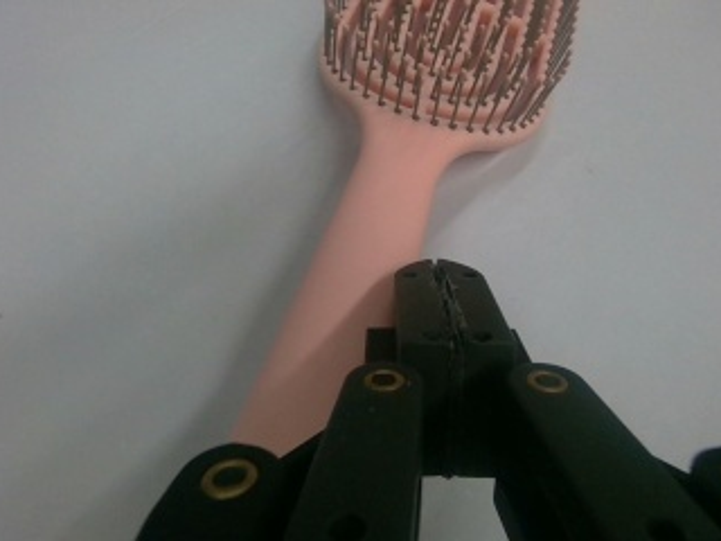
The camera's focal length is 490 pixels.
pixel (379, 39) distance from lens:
14 cm.
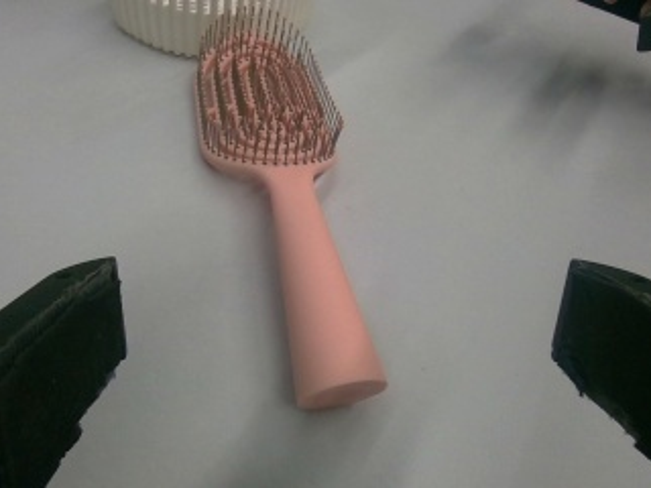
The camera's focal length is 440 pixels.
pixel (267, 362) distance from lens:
17 cm.
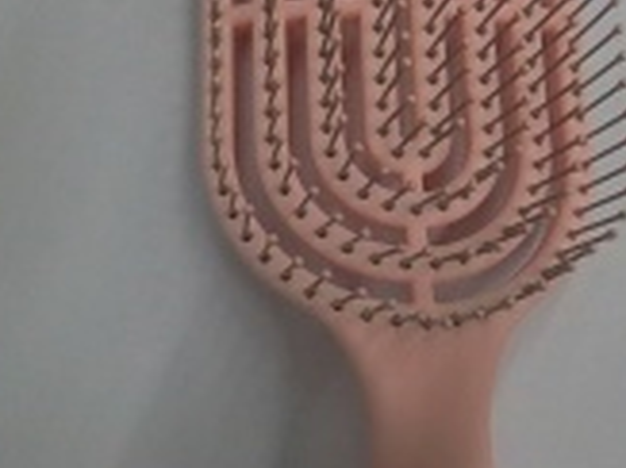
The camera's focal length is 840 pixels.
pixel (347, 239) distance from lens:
14 cm.
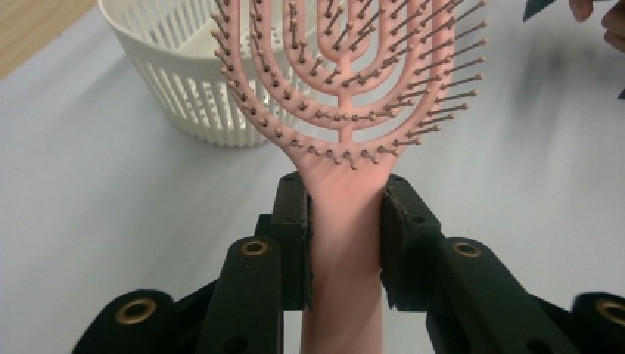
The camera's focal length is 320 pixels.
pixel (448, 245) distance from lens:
7 cm.
